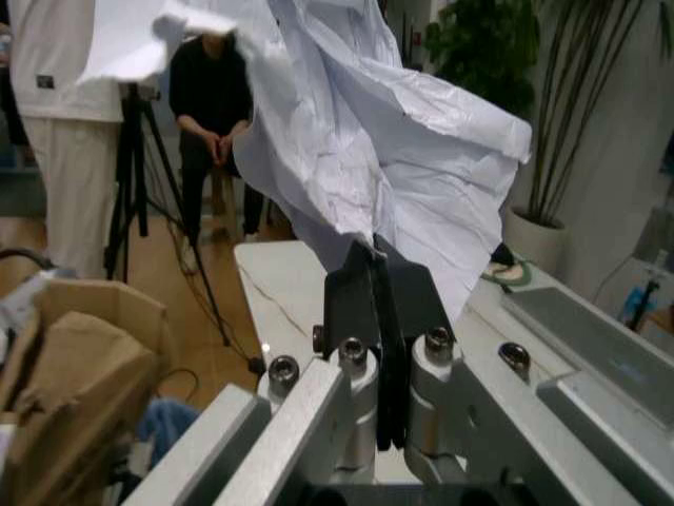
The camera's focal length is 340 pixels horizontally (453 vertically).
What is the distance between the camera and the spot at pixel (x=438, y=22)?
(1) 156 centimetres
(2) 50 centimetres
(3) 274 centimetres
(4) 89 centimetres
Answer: 3
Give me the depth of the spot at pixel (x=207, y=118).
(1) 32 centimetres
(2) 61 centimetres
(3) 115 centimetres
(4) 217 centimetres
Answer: 4
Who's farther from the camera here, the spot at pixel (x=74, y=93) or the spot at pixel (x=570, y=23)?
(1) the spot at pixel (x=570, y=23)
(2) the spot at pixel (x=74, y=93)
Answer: 1
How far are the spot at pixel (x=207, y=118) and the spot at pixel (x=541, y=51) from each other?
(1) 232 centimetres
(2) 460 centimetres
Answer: 1
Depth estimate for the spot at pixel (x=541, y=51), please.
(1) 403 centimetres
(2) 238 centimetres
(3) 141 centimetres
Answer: 2
